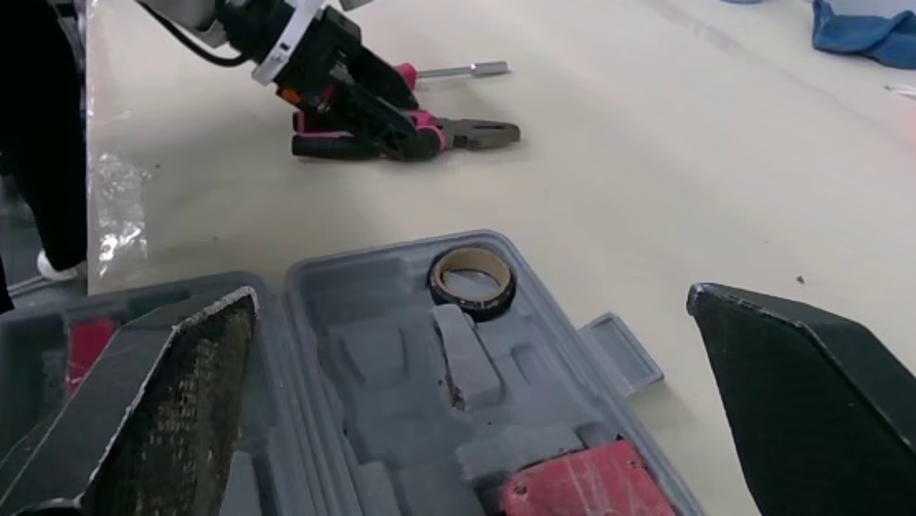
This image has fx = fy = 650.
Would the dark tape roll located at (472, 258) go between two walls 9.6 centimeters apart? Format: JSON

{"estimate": true}

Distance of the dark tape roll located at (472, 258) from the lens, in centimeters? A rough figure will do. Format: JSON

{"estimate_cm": 34}

